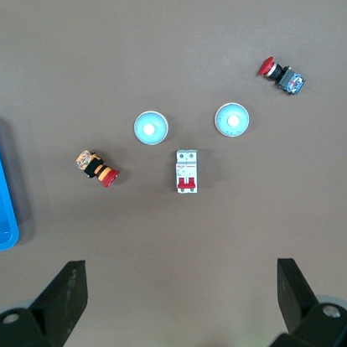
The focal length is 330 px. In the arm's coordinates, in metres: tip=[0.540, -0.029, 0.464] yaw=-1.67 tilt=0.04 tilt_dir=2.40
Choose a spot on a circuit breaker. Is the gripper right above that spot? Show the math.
Circuit breaker: pixel (187, 172)
Going straight down, the gripper lands at: (201, 141)
Offset right in the picture ≈ -0.025 m
Offset up in the picture ≈ -0.046 m
Picture right, in the arm's axes = (cos(yaw), sin(yaw)) = (cos(-1.67), sin(-1.67)) = (-0.099, -0.995)
Picture up, in the arm's axes = (-sin(yaw), cos(yaw)) = (0.995, -0.099)
Move = offset right × picture right + offset up × picture up = -0.025 × (-0.099, -0.995) + (-0.046) × (0.995, -0.099) = (-0.043, 0.029) m
New position = tip + move = (0.540, -0.029) + (-0.043, 0.029) = (0.497, 0.000) m
Distance to move = √((-0.043)² + 0.029²) = 0.052 m
Lined up (within 0.02 m)? 0.052 ≥ 0.02, so no
